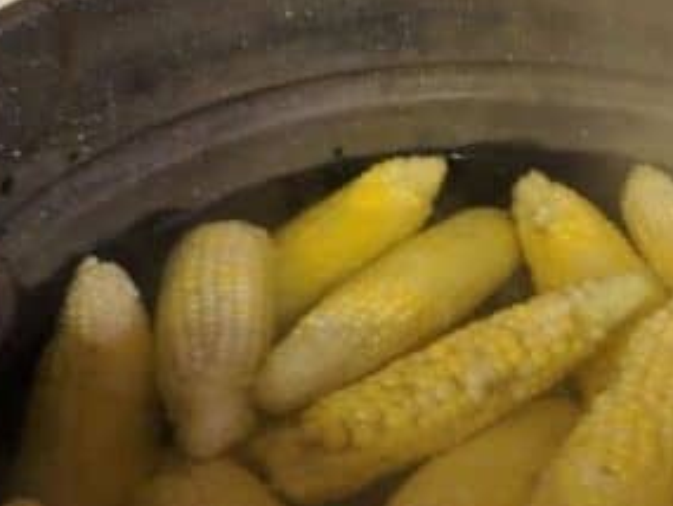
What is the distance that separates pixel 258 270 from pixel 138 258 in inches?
2.5

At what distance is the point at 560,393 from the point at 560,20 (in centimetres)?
17

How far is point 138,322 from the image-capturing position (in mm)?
595

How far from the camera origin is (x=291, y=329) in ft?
2.00

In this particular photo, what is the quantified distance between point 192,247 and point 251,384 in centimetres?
7

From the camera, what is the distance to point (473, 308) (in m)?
0.63

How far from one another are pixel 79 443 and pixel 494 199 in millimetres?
224

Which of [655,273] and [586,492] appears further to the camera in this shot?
[655,273]

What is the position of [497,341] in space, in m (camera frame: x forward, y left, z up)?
(0.56, -0.06, -0.03)

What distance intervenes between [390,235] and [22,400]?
16 centimetres

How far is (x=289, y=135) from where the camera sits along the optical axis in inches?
26.4

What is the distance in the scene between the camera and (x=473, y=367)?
0.56 m

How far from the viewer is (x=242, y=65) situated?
2.10 feet

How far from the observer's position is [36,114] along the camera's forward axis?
1.91 ft

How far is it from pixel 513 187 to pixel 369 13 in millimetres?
103

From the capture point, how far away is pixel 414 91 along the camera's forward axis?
2.20 feet

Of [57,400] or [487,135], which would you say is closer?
[57,400]

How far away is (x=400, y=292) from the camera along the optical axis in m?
0.60

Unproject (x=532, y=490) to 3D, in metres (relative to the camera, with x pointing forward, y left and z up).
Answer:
(0.53, -0.07, -0.09)

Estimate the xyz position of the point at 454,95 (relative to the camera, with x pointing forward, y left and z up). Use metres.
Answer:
(0.67, -0.05, 0.07)
